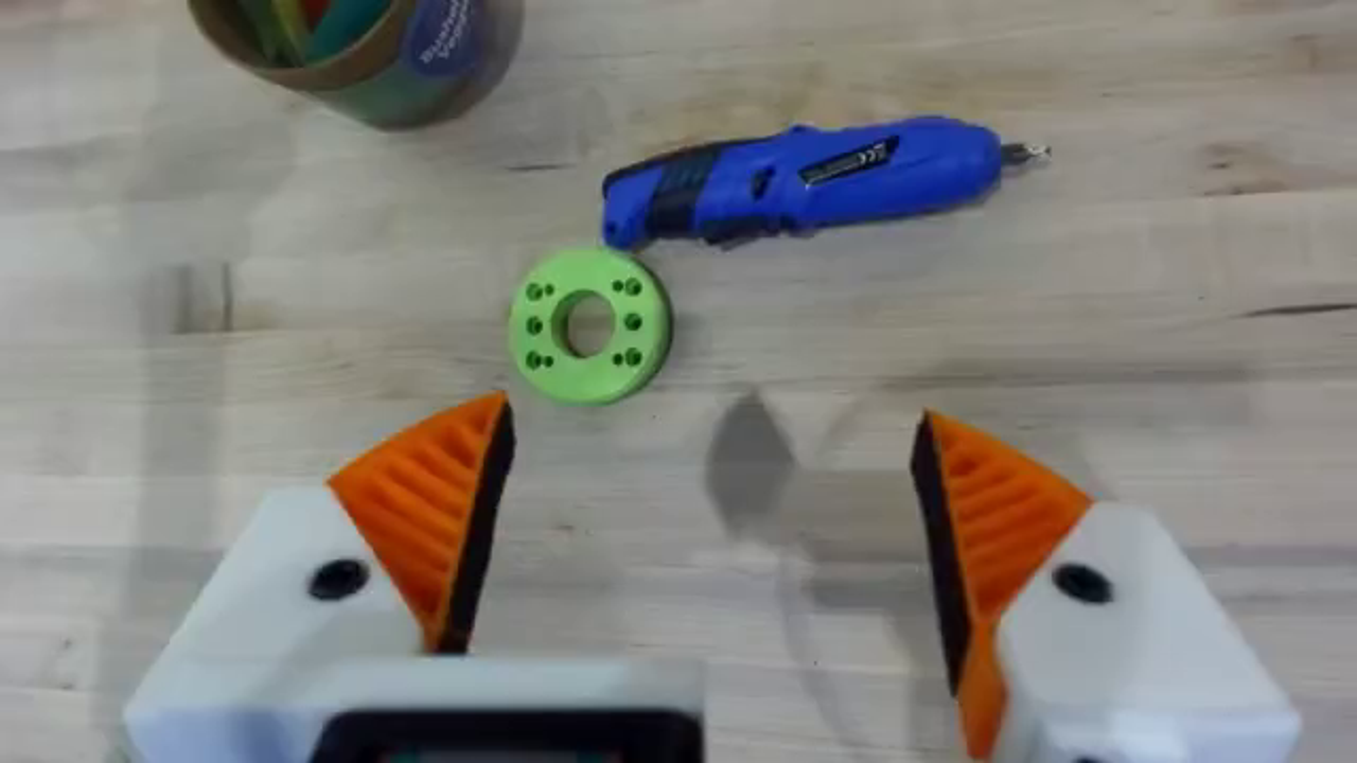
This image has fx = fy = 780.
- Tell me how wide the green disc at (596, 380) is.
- 9.1 centimeters
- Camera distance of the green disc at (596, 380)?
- 42.0 centimeters
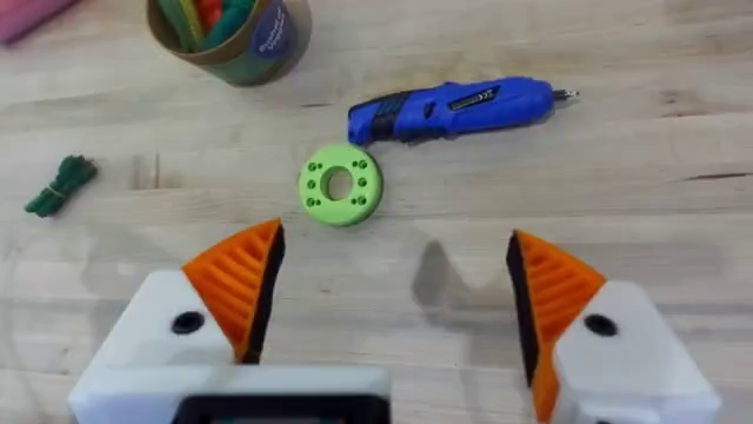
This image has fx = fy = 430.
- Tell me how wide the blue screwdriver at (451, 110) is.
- 4.7 centimeters
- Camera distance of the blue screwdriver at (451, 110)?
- 41.5 centimeters
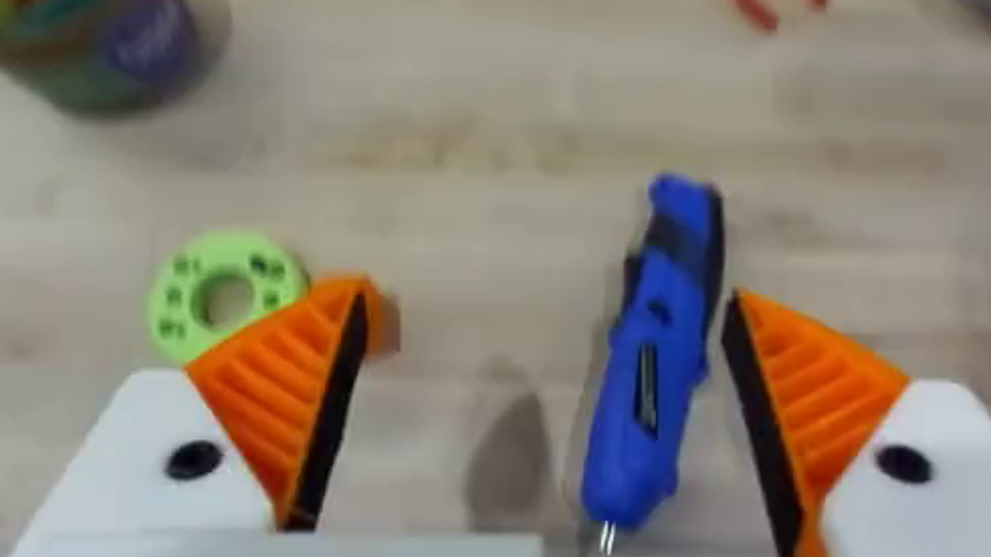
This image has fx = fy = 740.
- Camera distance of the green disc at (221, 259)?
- 43.2 centimeters
